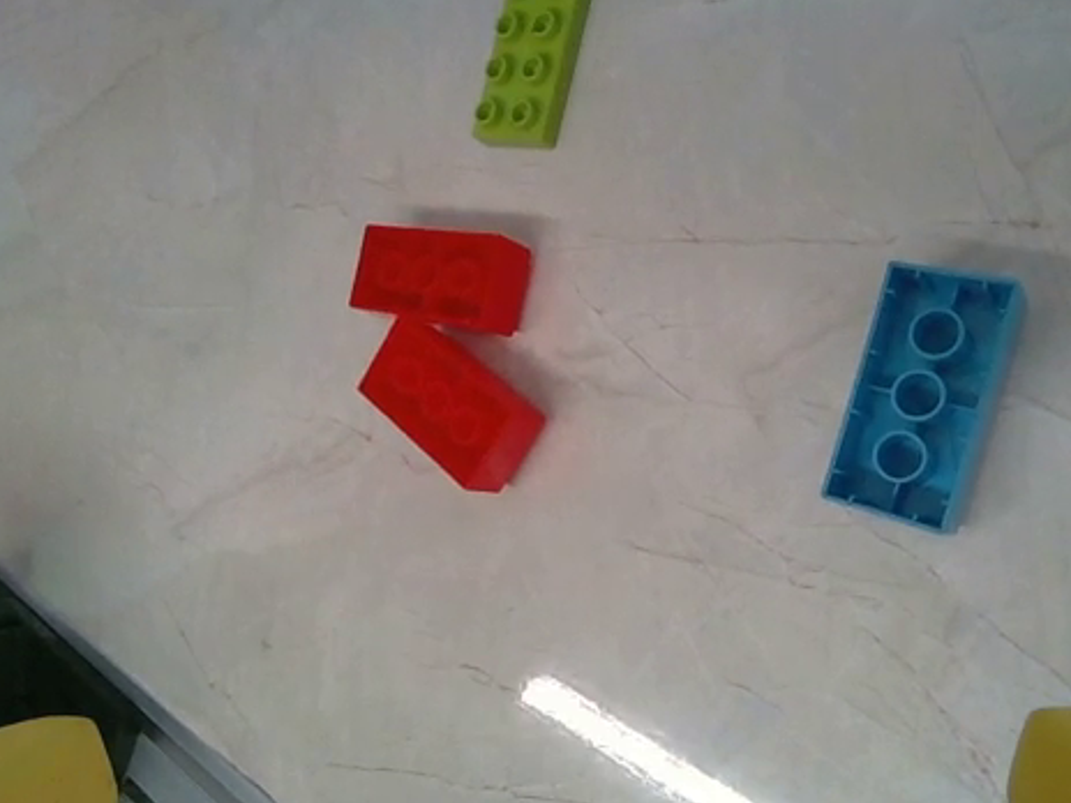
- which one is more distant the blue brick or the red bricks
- The red bricks.
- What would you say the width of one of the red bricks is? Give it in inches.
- 1.3 inches.
